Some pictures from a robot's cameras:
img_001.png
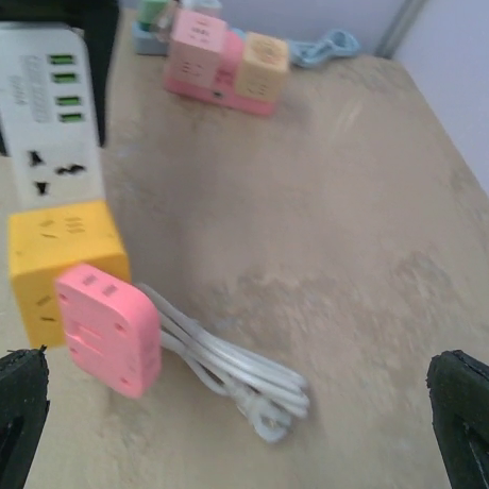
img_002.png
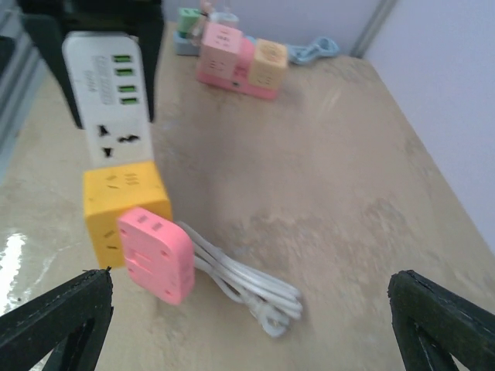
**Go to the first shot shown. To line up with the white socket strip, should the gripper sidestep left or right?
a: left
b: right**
a

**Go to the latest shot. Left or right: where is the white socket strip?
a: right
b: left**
b

